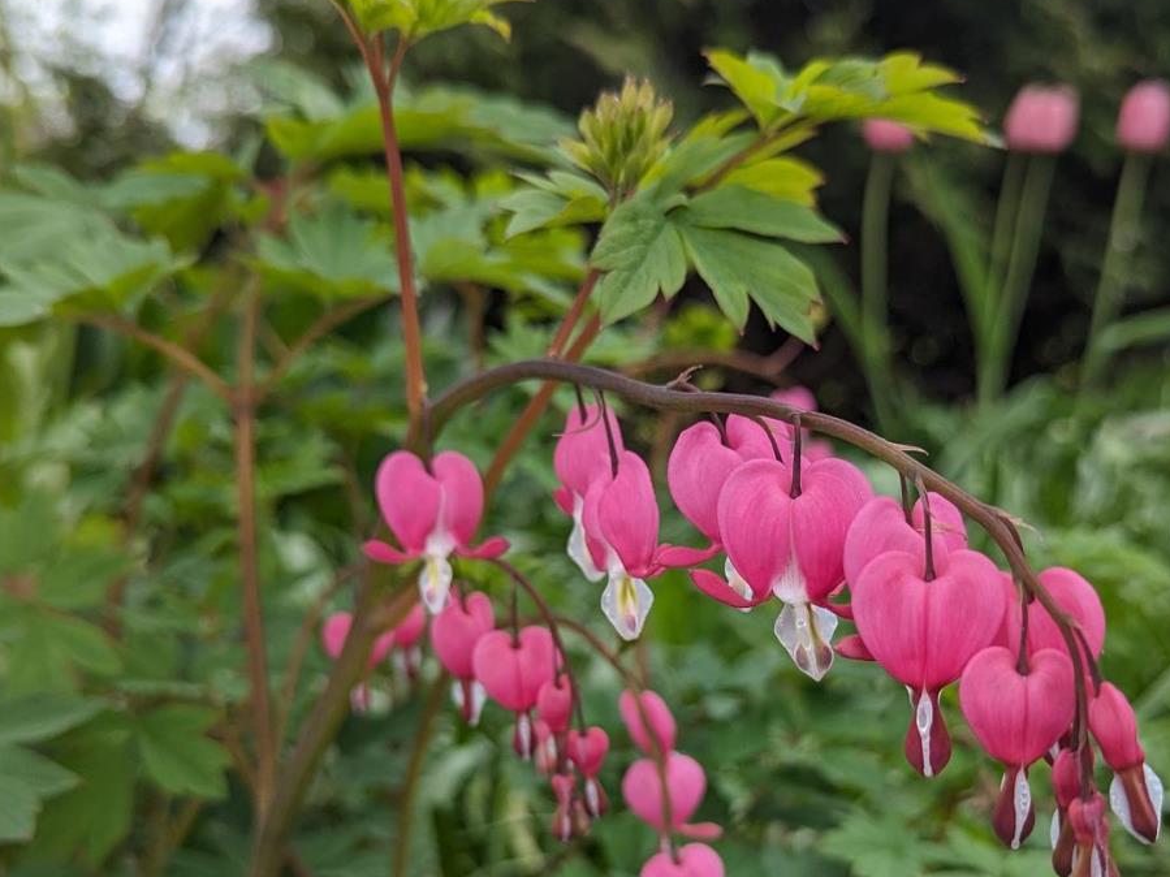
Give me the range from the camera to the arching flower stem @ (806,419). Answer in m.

Close to 0.254 metres.

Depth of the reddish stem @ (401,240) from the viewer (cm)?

It's 32.1 centimetres away.

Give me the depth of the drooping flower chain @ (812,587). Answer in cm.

That's 25.6 centimetres.

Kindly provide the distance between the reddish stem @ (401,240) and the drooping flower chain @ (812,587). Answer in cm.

The distance is about 13.2 centimetres.

